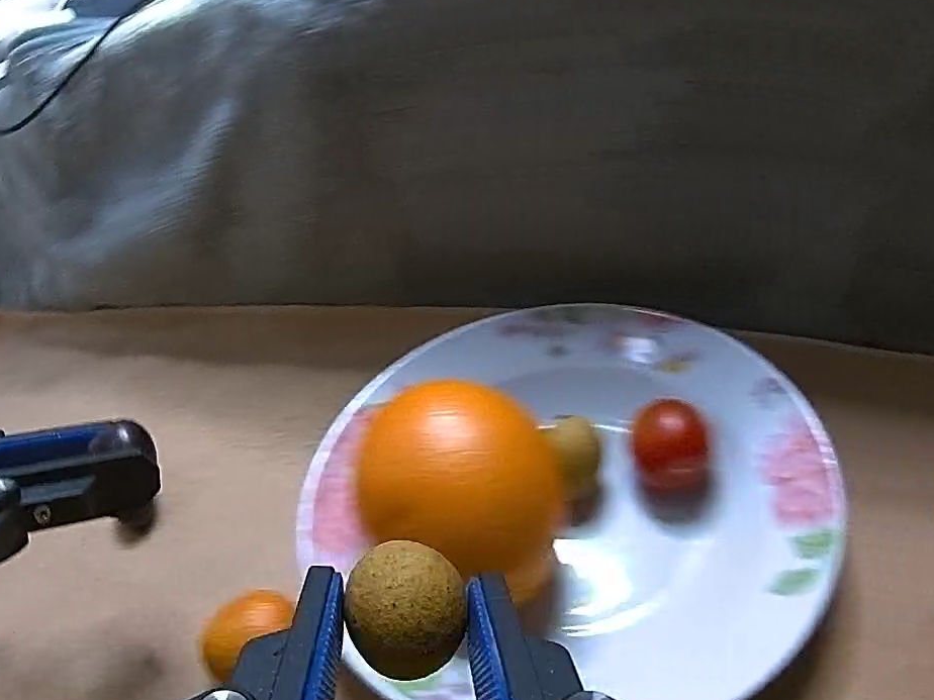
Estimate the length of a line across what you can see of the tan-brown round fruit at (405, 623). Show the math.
Actual span ≈ 2.8 cm
Edge pixels: (405, 540), (405, 681)
Span in pixels = 681 - 540 = 141 px
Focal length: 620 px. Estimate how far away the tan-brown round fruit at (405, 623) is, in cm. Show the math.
Depth = focal length · actual span / span in pixels = 620 · 2.8 / 141 = 12.3 cm
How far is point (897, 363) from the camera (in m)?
0.20
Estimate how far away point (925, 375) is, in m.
0.20
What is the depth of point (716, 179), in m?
0.20
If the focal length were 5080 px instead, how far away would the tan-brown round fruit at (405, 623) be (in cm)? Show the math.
Depth = focal length · actual span / span in pixels = 5080 · 2.8 / 141 = 100.9 cm
